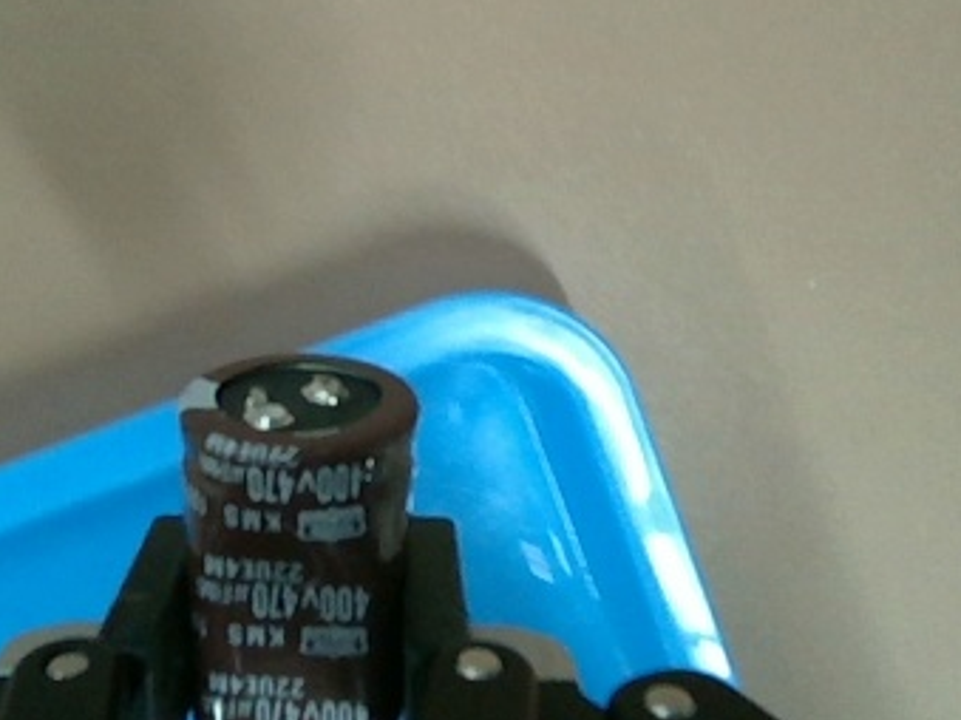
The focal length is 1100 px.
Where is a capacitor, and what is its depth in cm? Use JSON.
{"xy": [293, 435], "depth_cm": 12.6}
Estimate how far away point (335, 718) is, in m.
0.131
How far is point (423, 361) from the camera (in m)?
0.250
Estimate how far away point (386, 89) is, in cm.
26.8
